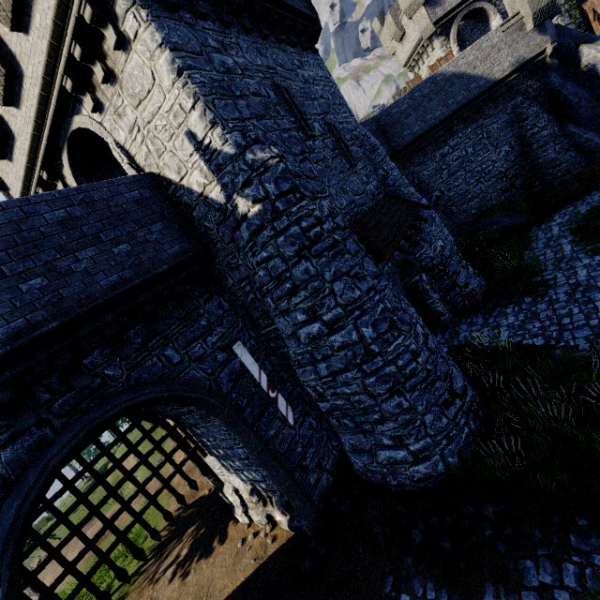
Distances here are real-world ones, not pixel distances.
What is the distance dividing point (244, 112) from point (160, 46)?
83.3 inches

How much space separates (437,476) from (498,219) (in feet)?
58.0

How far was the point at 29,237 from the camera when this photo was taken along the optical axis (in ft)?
19.5

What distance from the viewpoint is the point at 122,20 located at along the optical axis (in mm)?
6676

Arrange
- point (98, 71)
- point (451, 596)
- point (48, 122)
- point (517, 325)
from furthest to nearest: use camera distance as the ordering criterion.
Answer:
point (517, 325) > point (48, 122) > point (98, 71) > point (451, 596)

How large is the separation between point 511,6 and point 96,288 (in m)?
26.2

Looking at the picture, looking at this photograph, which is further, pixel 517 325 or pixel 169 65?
pixel 517 325

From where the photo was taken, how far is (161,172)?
8.36 m

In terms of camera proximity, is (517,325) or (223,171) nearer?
(223,171)

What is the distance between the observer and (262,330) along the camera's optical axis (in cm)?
973

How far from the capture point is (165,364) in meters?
7.43

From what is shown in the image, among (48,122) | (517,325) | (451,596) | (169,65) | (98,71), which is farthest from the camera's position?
(517,325)

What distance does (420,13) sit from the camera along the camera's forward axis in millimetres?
20938

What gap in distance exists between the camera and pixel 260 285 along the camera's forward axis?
8406 mm

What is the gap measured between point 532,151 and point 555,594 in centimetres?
2275

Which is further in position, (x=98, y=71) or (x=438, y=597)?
(x=98, y=71)

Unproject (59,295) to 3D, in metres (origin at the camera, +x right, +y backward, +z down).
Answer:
(-4.78, -5.96, -0.08)

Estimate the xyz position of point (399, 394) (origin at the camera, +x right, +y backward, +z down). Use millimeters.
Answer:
(2547, -7652, 2403)

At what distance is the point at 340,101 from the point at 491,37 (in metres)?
12.2

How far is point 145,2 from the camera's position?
654 cm

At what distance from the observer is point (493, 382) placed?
9.50 meters

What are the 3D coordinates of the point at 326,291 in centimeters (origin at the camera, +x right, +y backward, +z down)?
(66, -741, -22)

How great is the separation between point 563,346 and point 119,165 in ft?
53.9
